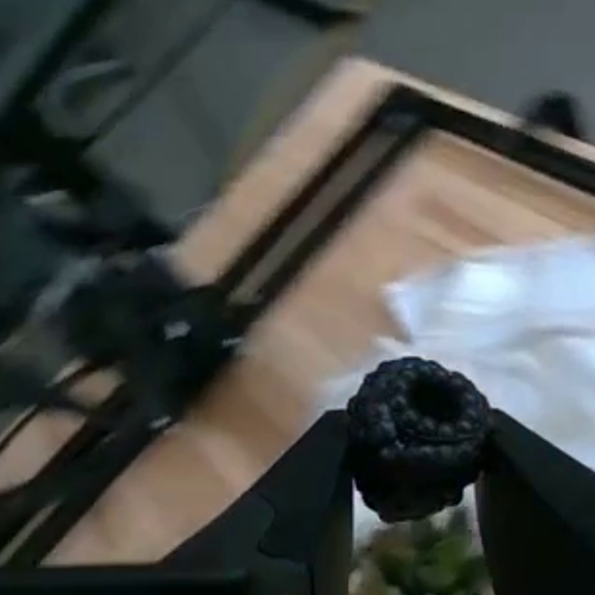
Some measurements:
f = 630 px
**Question:** Check whether the small dark blackberry measures more than 0.04 metres from side to side. Answer yes or no.
**Answer:** No

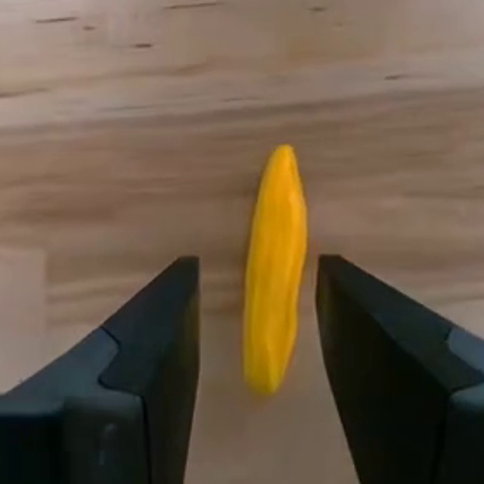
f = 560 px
**Question:** Check whether the yellow banana measures more than 0.03 metres from side to side. Answer yes or no.
**Answer:** No

